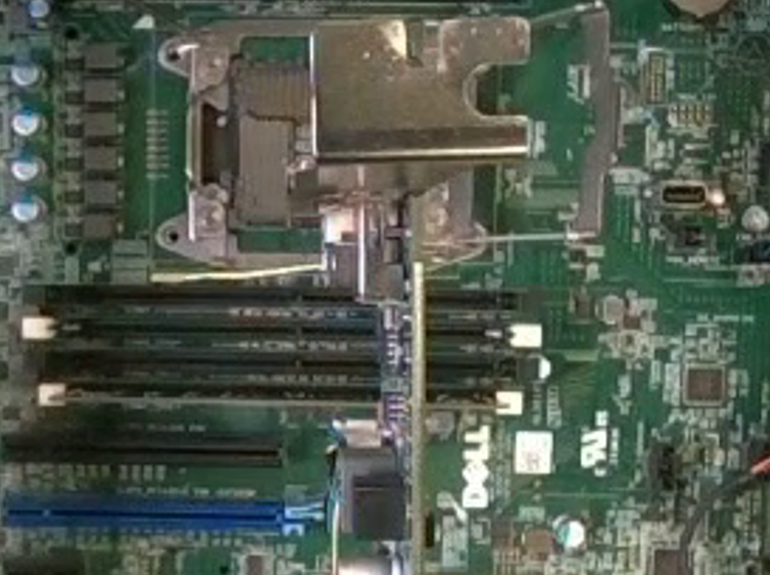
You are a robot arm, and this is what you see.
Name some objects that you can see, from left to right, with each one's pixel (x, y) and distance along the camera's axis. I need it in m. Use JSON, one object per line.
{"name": "blue PCIe slot", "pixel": [21, 511], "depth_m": 0.349}
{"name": "black RAM slot", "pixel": [159, 449], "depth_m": 0.347}

